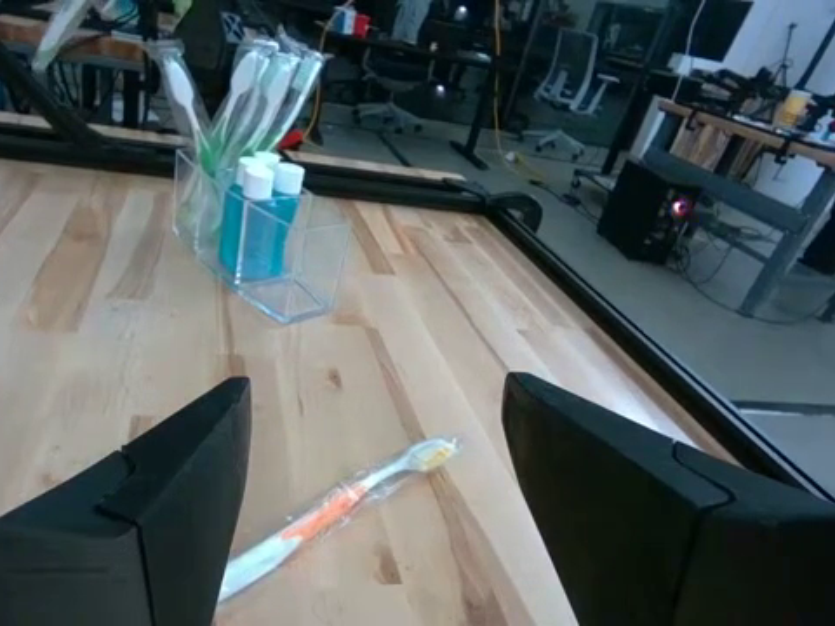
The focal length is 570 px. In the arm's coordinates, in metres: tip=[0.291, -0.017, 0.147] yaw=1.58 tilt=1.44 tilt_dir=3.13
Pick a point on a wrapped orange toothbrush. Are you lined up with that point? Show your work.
Wrapped orange toothbrush: pixel (338, 506)
Spot straight below the gripper: below the image
Error right in the image ≈ 0.015 m
Error up in the image ≈ 0.117 m
Image right, in the arm's axes = (cos(yaw), sin(yaw)) = (cos(1.58), sin(1.58)) = (-0.009, 1.000)
Image up, in the arm's axes = (-sin(yaw), cos(yaw)) = (-1.000, -0.009)
Move = error right * image right + error up * image up = 0.015 * (-0.009, 1.000) + 0.117 * (-1.000, -0.009) = (-0.117, 0.014) m
Goal = tip + move = (0.291, -0.017) + (-0.117, 0.014) = (0.174, -0.003) m
Length of the move = sqrt((-0.117)^2 + 0.014^2) = 0.118 m
Lined up (within 0.02 m)? 0.118 >= 0.02, so no
